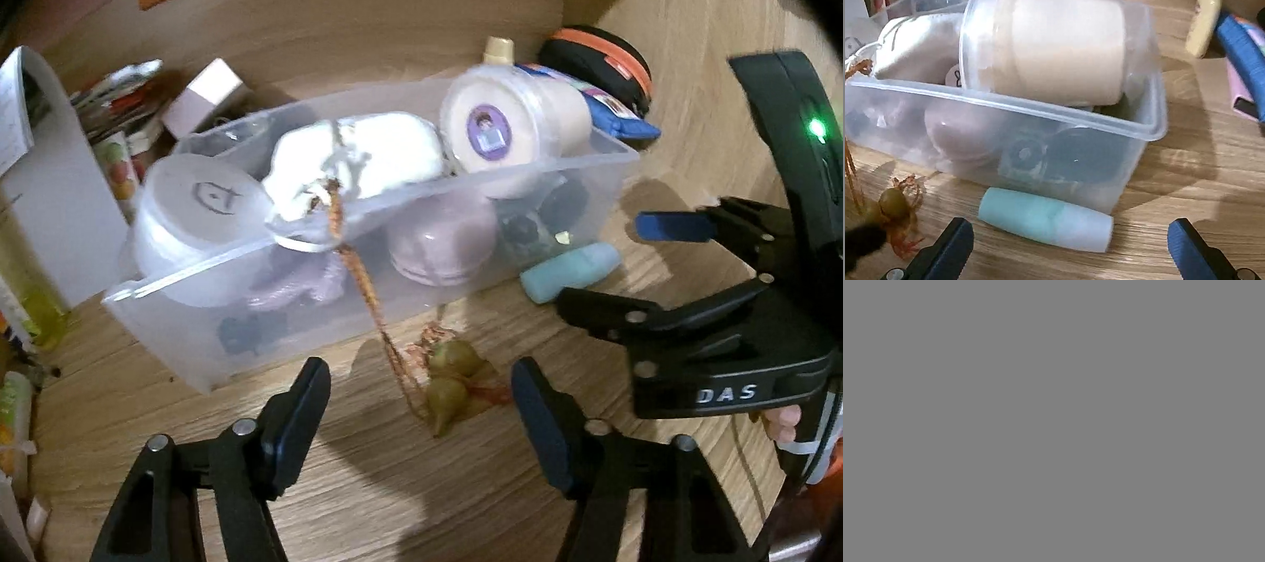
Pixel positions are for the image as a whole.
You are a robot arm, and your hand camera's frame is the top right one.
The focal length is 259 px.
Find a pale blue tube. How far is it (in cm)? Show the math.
Position in the image: (1046, 220)
Endpoints: (1040, 242), (1051, 198)
Size in the image = √((1051 - 1040)² + (242 - 198)²) = 45 px
Physical size ≈ 2.4 cm
Distance = focal length × physical size / size in the image = 259 × 2.4 / 45 = 13.8 cm
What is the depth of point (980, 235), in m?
0.13
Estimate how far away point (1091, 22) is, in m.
0.09
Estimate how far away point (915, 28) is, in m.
0.11
